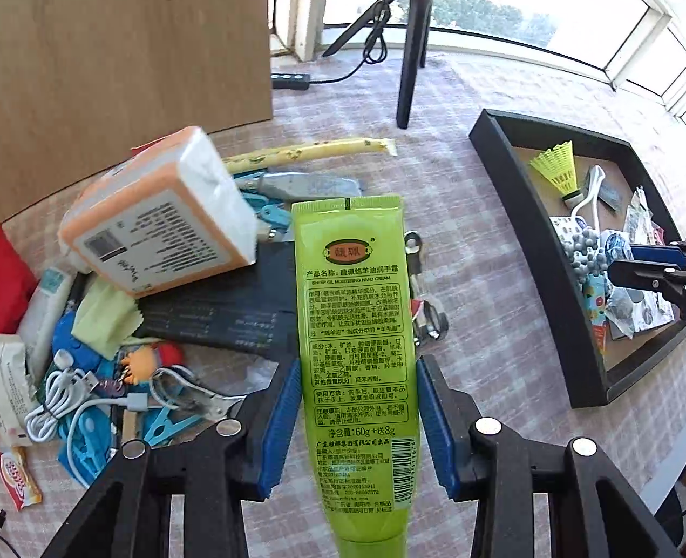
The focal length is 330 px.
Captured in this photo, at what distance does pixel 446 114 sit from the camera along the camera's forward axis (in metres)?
0.353

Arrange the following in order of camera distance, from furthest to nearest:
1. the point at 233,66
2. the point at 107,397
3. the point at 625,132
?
the point at 625,132, the point at 233,66, the point at 107,397

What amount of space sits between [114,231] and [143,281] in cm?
4.7

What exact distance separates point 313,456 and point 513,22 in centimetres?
71.2

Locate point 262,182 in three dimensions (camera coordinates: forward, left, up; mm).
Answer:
(246, 63, 75)

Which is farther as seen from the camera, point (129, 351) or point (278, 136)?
point (278, 136)

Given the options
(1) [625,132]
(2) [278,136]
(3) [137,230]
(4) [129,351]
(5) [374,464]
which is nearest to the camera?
(5) [374,464]

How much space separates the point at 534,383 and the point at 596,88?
790 millimetres

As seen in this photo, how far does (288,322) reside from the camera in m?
0.181

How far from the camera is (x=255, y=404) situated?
0.089 m

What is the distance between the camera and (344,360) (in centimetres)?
11.4

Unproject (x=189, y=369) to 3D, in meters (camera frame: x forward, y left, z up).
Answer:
(0.209, 0.108, -0.063)

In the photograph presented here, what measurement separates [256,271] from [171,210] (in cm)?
6.8

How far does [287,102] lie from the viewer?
32.1 centimetres

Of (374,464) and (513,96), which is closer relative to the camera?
(374,464)

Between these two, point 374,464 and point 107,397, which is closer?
point 374,464

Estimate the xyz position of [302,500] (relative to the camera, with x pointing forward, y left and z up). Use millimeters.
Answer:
(186, 29, -149)

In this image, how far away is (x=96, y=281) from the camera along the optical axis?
0.210 m

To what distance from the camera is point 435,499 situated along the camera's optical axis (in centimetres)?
19.6

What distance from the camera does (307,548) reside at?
0.563 feet

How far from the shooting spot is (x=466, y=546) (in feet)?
0.592

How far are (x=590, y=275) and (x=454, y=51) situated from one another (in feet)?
1.361

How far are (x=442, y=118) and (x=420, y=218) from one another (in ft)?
0.525
